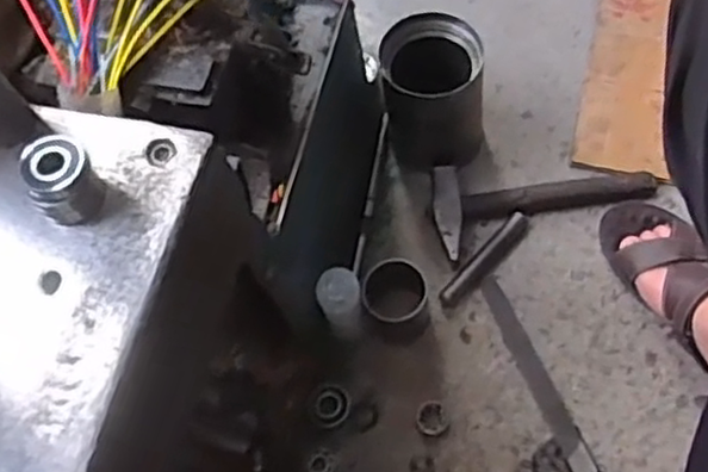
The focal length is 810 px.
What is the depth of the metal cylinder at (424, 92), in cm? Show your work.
Endpoints: (429, 12), (428, 170)
Physical size ≈ 19.3 cm
Size in pixels = √((429 - 428)² + (170 - 12)²) = 158 px
Distance from the camera = focal length · physical size / size in pixels = 810 · 19.3 / 158 = 98.9 cm
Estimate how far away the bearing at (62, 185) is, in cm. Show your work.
Endpoints: (39, 137), (84, 224)
Physical size ≈ 6.0 cm
Size in pixels = √((84 - 39)² + (224 - 137)²) = 98 px
Distance from the camera = focal length · physical size / size in pixels = 810 · 6.0 / 98 = 49.6 cm
